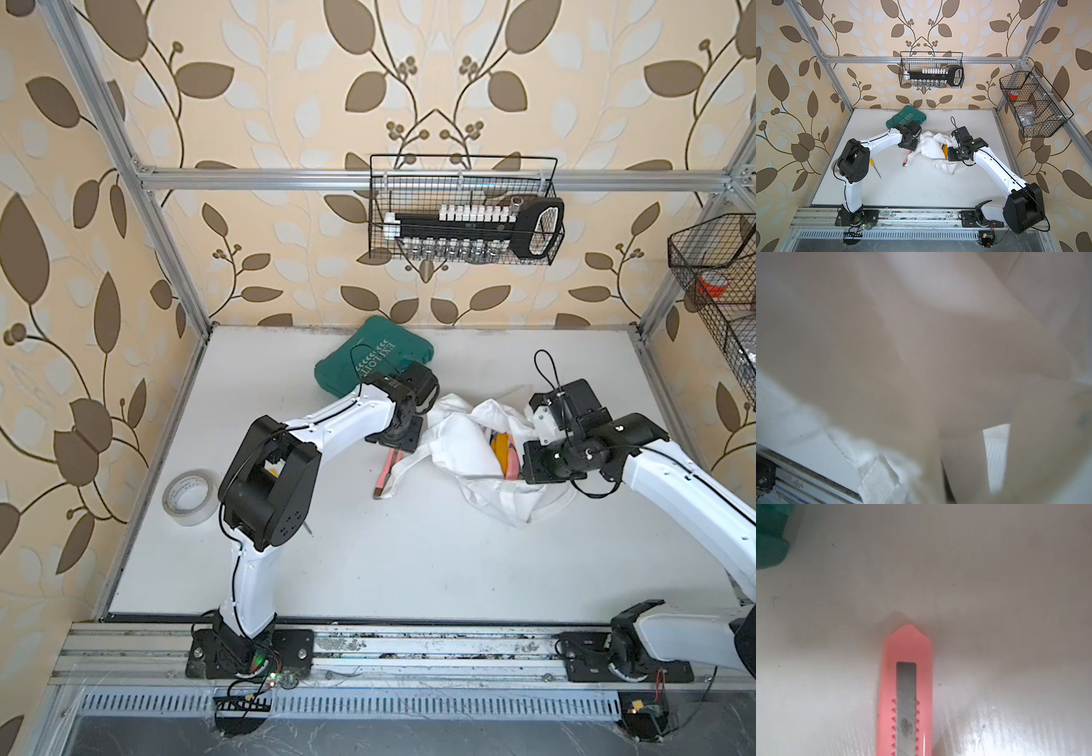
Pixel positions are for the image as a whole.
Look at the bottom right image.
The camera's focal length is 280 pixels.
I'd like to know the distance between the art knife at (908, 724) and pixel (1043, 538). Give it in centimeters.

Straight-line distance, the art knife at (908, 724) to pixel (1043, 538): 10.4 centimeters.

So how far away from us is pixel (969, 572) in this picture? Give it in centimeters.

The distance from the camera to pixel (969, 572) is 13.5 centimeters.

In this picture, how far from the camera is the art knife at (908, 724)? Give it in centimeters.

The art knife at (908, 724) lies at roughly 14.4 centimeters from the camera.

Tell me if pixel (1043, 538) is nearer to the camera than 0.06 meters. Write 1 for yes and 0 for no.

0

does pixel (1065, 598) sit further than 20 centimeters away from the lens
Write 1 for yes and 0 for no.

0

